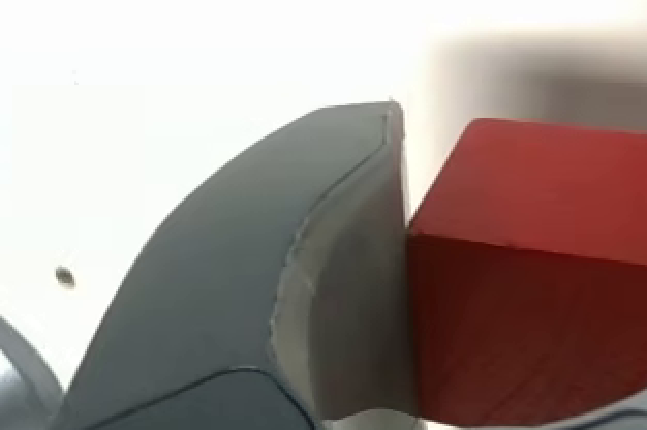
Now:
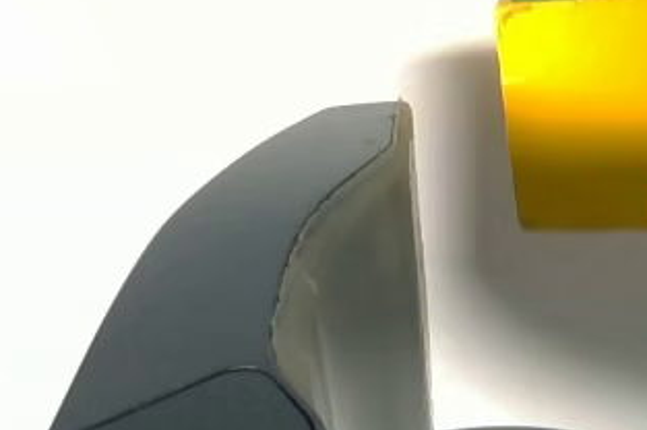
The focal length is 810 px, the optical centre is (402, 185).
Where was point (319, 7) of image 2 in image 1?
out of view
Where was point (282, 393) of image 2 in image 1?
on the gripper
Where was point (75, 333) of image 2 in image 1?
[420, 27]
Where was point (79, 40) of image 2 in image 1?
out of view
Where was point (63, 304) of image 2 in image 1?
out of view
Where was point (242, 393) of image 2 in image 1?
on the gripper
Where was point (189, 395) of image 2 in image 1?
on the gripper
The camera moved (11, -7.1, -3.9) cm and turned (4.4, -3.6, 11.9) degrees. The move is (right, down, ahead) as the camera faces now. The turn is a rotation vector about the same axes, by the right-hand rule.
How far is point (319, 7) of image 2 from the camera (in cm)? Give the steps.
Same point in image 1: out of view, so can't triangulate
Depth ≈ 17.2 cm
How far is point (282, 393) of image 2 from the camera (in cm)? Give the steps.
Same point in image 1: it moves with the camera, so can't triangulate
Depth ≈ 7.2 cm
